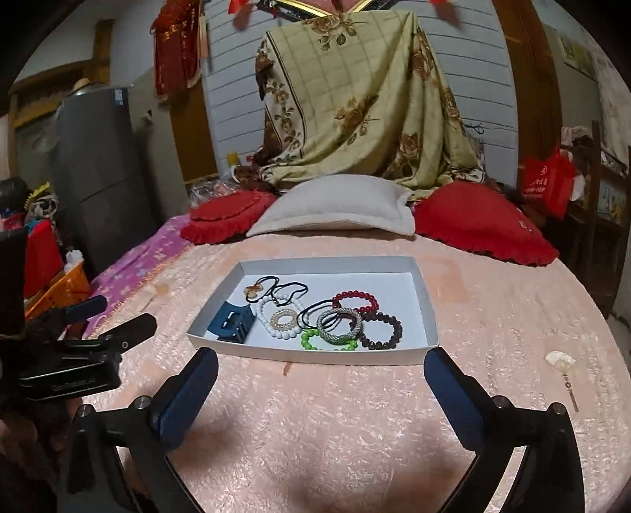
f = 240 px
Prompt: When you look at this photo, can you tell me which of the two, the white tray located at (428, 316) or the peach bedspread located at (355, 426), is positioned farther away from the camera that took it?
Response: the white tray

Prompt: What's the depth to the surface at (432, 203)?
Response: 57.9 cm

Prompt: Estimate depth: the surface at (433, 465).
Response: 15.7 cm

Prompt: Identify the one closer to the camera: the surface at (337, 469) or the surface at (403, 222).
Response: the surface at (337, 469)

Prompt: I need the actual distance from the peach bedspread located at (355, 426) to the white tray located at (428, 316), not the on-screen one.
Response: 17.3 cm

Prompt: Which would the camera see as farther away: the surface at (488, 367) or the surface at (296, 269)?
Response: the surface at (296, 269)

